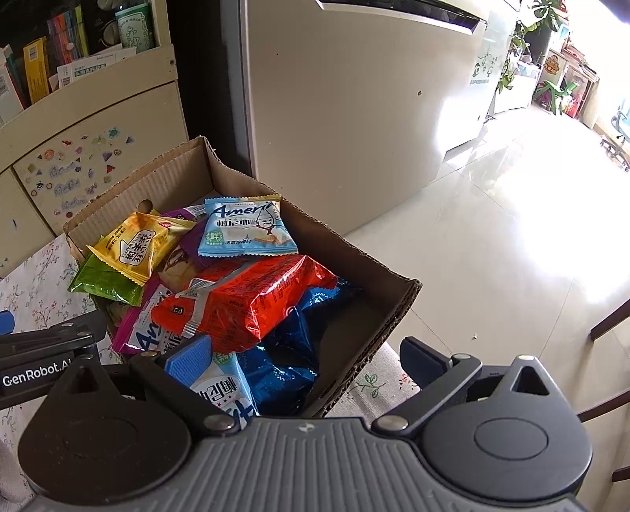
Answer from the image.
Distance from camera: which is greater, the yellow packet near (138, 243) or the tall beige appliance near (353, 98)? The tall beige appliance.
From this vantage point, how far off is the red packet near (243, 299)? Approx. 15.8 centimeters.
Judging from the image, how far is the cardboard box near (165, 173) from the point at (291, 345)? Approx. 23.5 centimeters.
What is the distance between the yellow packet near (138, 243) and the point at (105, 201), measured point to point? Approx. 9.5 centimeters.
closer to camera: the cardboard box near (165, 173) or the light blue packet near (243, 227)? The light blue packet.
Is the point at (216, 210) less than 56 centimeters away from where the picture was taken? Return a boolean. True
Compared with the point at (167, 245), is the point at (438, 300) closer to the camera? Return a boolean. False
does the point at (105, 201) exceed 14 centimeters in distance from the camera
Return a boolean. True
